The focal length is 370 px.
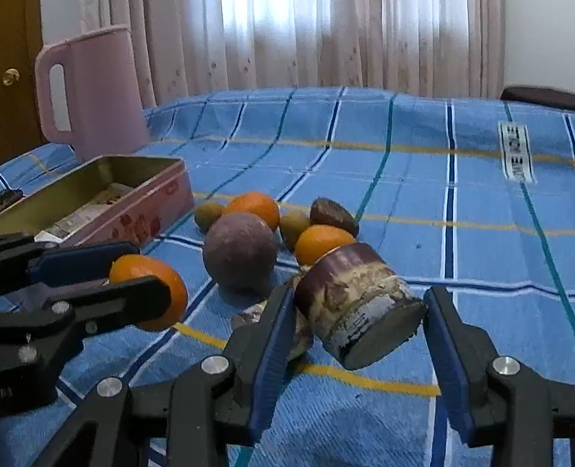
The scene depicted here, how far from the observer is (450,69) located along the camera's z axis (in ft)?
5.91

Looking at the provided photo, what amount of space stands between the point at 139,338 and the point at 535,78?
262.7cm

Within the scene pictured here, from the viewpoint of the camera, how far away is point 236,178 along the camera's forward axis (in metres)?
0.40

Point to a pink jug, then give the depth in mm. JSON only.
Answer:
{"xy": [88, 91], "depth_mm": 494}

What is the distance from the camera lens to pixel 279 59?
4.299ft

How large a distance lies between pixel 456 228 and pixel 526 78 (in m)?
2.42

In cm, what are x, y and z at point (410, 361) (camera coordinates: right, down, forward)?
(5.9, 6.5, 16.8)

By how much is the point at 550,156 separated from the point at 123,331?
0.45 metres

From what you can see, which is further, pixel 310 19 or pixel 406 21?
pixel 406 21

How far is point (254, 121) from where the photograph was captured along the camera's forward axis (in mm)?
523

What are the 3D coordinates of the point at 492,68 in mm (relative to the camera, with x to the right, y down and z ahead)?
(1304, -1071, 1931)

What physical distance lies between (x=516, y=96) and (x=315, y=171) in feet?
5.91

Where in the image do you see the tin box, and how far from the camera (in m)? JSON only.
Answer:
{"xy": [91, 199], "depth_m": 0.400}

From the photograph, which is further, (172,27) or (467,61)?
(467,61)

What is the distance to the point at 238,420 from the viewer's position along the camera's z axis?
72 mm

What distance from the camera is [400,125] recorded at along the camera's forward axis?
42.3cm

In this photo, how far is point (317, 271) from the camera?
113mm

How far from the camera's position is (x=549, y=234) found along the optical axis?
9.24 inches

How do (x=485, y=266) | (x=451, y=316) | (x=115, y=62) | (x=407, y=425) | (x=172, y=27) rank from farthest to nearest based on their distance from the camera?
(x=172, y=27) > (x=115, y=62) > (x=485, y=266) > (x=407, y=425) > (x=451, y=316)
